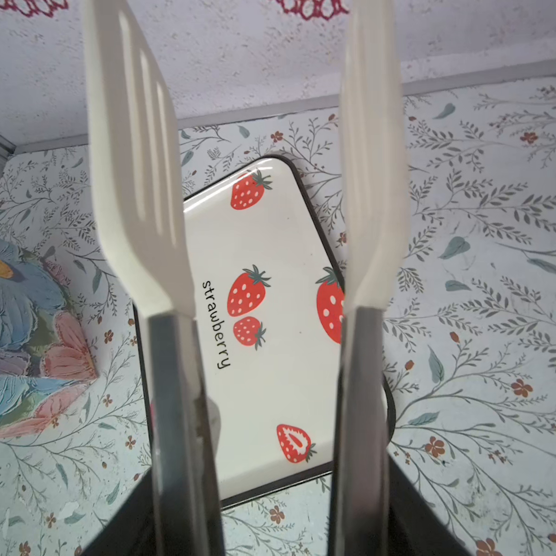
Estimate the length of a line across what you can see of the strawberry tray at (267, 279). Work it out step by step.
Actual size ≈ 36.3 cm
Edges: (252, 162), (291, 485)
Size in pixels = sqrt((291 - 252)^2 + (485 - 162)^2) = 325 px
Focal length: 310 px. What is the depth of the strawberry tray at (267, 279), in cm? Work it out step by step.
Depth = focal length * actual size / size in pixels = 310 * 36.3 / 325 = 34.6 cm
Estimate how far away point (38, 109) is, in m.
0.58
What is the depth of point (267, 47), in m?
0.42
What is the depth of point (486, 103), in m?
0.37
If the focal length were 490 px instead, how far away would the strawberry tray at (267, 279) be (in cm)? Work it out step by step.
Depth = focal length * actual size / size in pixels = 490 * 36.3 / 325 = 54.7 cm
